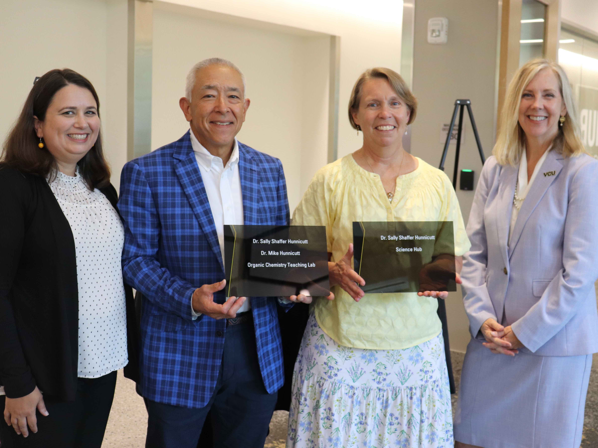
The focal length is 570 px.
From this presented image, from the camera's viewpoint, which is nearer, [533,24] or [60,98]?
[60,98]

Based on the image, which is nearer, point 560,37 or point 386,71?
point 386,71

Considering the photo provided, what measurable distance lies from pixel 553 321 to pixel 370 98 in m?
1.01

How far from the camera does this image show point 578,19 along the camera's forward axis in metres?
5.09

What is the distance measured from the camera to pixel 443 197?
2043 millimetres

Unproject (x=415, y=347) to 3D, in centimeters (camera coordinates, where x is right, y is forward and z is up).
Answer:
(40, 195, -42)

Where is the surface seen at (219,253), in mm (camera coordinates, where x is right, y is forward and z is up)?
(-257, 1856, -95)

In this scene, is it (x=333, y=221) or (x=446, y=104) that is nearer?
(x=333, y=221)

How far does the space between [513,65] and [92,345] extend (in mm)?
3430

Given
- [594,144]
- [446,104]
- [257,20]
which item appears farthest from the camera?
[257,20]

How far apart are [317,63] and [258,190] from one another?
21.5 ft

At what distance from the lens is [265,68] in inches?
306

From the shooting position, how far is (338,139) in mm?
8203

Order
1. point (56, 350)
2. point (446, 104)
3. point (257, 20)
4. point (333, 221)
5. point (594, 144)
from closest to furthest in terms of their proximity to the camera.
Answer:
point (56, 350) → point (333, 221) → point (446, 104) → point (594, 144) → point (257, 20)

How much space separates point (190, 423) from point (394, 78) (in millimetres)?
1350

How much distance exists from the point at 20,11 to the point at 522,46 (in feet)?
13.5

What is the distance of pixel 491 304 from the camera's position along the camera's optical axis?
2207 mm

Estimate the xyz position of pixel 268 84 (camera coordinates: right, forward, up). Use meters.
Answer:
(-0.42, 7.93, 1.92)

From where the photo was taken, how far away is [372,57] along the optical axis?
8148 millimetres

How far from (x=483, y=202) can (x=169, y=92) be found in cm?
507

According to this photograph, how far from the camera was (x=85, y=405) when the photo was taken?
1852 mm

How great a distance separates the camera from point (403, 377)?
6.35 feet

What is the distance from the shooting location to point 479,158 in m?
4.15
